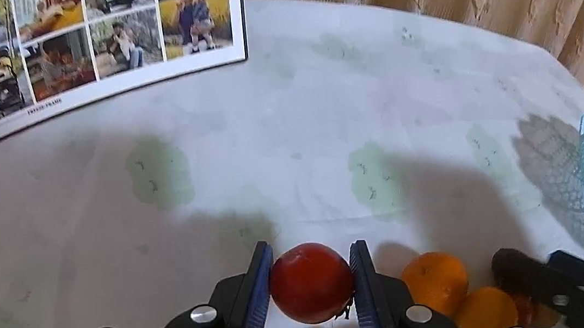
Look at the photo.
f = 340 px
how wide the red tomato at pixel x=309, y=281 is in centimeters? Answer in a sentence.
My estimate is 2.9 cm.
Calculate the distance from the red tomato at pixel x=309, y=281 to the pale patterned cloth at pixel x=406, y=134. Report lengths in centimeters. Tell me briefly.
Approximately 20.2 cm.
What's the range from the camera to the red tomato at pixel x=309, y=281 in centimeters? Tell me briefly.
Depth: 10.7 cm.
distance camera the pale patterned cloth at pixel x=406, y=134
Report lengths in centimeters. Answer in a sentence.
It's 27.9 cm away.
